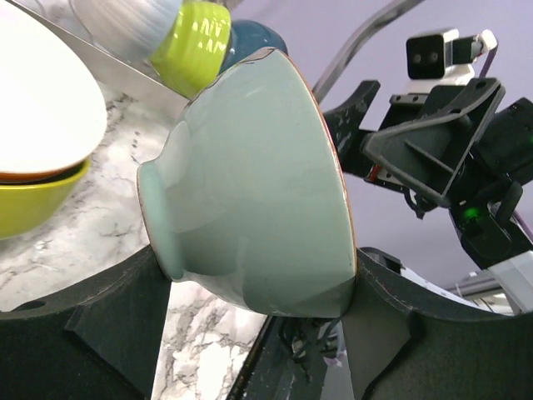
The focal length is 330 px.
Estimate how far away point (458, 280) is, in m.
0.732
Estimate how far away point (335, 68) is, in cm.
39.2
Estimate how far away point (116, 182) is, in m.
0.312
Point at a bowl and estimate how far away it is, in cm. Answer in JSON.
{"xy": [243, 196], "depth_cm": 9.8}
